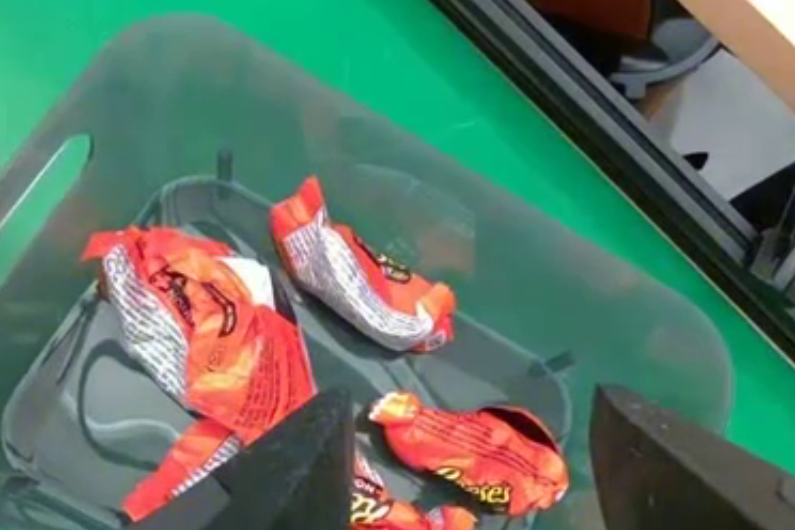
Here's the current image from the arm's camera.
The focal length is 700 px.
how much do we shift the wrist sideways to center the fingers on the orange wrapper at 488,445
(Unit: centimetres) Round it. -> 2 centimetres right, more or less.
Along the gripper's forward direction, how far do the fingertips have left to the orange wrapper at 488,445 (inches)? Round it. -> The orange wrapper at 488,445: 4 inches.
